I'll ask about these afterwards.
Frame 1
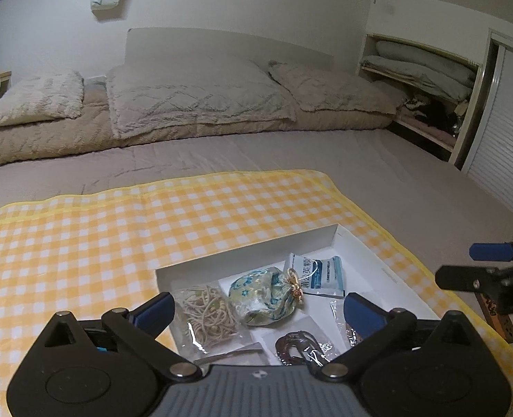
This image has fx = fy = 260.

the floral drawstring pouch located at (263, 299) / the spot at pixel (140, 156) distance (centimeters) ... 58
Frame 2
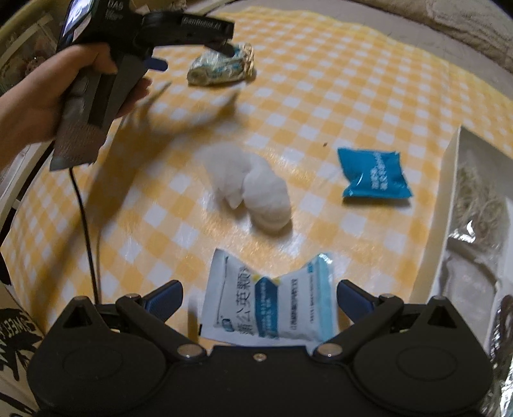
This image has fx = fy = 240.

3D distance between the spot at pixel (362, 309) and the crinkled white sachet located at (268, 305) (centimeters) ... 6
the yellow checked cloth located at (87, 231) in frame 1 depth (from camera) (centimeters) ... 40
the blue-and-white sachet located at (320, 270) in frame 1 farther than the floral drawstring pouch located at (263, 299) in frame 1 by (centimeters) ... 7
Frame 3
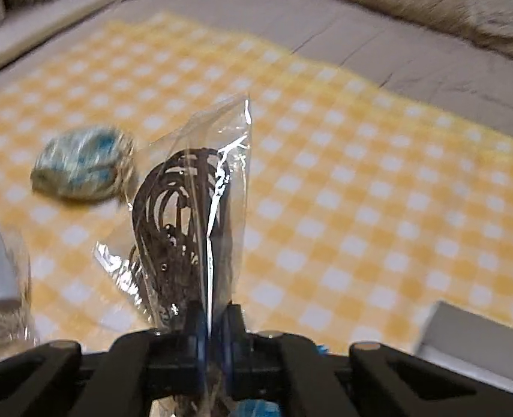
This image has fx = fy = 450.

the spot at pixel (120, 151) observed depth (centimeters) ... 37
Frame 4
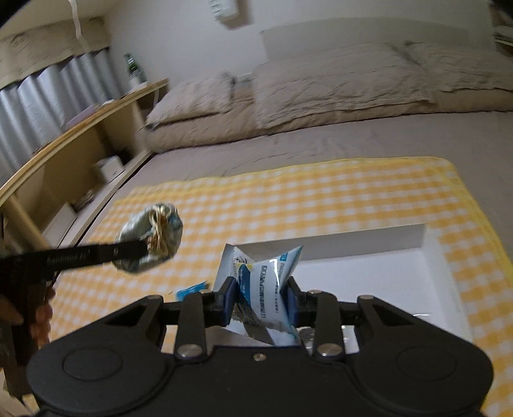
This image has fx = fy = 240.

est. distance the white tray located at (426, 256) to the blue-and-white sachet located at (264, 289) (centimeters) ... 31
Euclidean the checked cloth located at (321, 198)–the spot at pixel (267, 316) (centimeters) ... 40
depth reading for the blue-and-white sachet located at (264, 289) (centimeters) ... 12
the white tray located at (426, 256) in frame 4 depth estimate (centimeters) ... 30
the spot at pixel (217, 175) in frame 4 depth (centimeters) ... 70
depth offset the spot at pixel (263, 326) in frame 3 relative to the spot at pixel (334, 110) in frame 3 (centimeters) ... -18
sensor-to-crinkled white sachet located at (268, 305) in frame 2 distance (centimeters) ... 14
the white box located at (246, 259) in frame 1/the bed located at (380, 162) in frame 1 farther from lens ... bed
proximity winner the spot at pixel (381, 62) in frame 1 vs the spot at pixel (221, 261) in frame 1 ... spot at pixel (221, 261) in frame 1
